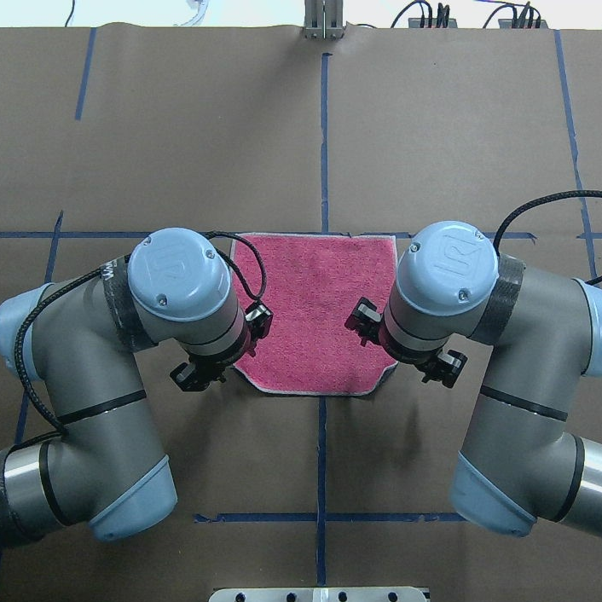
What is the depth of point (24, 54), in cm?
101.7
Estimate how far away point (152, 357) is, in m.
0.827
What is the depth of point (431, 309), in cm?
49.0
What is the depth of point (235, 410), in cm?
80.3
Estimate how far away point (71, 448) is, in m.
0.490
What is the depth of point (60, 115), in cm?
97.3
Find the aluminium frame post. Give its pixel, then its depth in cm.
(323, 19), 99.1 cm
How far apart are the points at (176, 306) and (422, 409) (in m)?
0.431
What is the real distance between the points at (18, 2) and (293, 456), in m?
1.076
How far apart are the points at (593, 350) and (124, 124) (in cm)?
80.2
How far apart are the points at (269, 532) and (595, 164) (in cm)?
73.3
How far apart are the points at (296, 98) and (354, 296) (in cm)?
36.6
